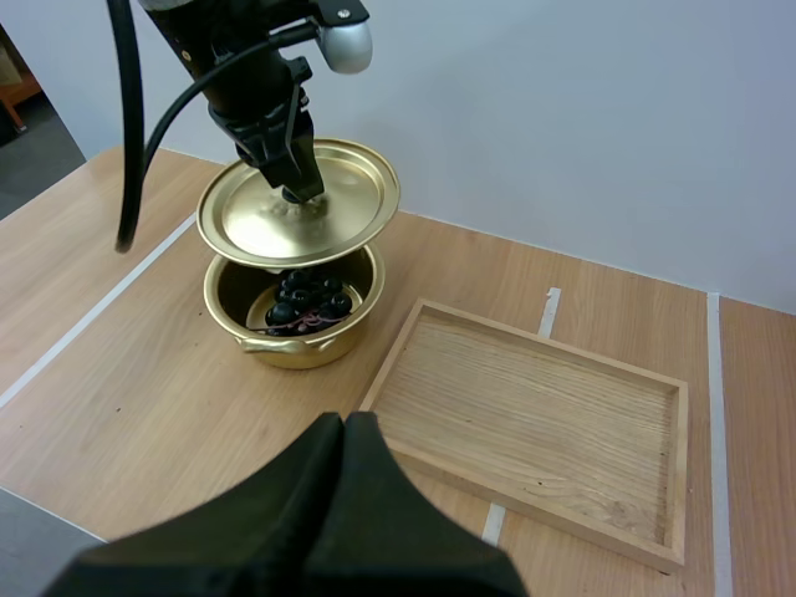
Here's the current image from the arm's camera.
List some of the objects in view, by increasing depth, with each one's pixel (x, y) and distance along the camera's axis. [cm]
1. wooden tray: [591, 447], 40.9 cm
2. gold pot: [238, 296], 48.3 cm

